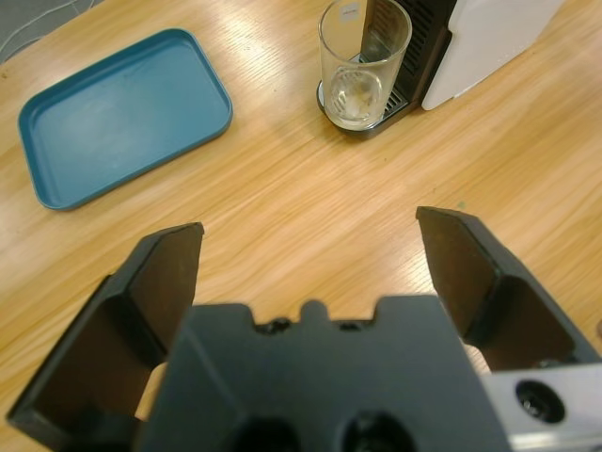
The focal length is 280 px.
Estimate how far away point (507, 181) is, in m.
0.29
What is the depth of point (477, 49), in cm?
25.4
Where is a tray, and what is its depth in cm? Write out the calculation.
Position in the image: (153, 101)
Edges: (28, 164), (213, 71)
Span in the image = √((213 − 28)² + (164 − 71)²) = 207 px
True span ≈ 23.9 cm
Depth = focal length × true span ÷ span in the image = 280 × 23.9 ÷ 207 = 32.3 cm
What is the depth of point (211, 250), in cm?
29.1
